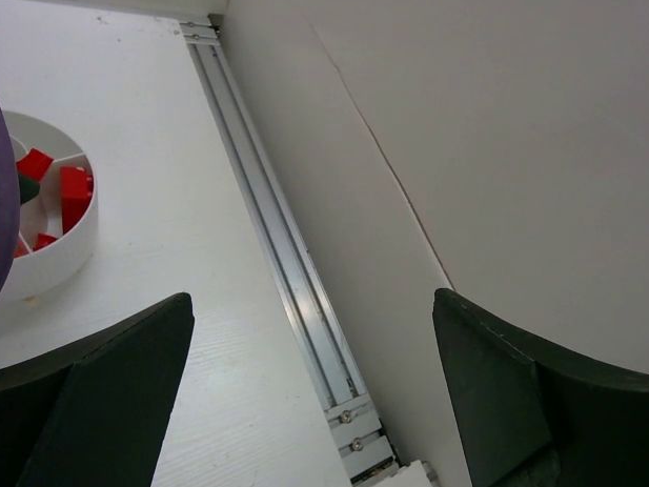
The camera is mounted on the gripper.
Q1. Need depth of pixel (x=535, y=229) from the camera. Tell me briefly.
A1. Judging by eye, pixel (x=535, y=229) is 0.323 m from the camera.

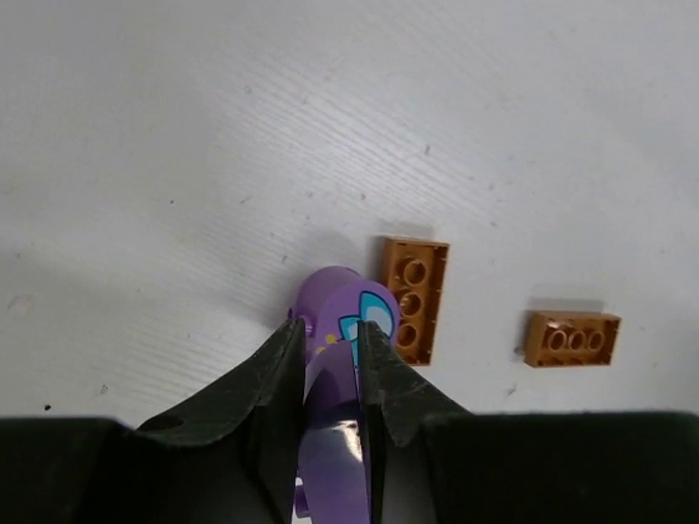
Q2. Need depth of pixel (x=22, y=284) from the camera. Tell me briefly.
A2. Judging by eye, pixel (x=22, y=284) is 0.183 m from the camera.

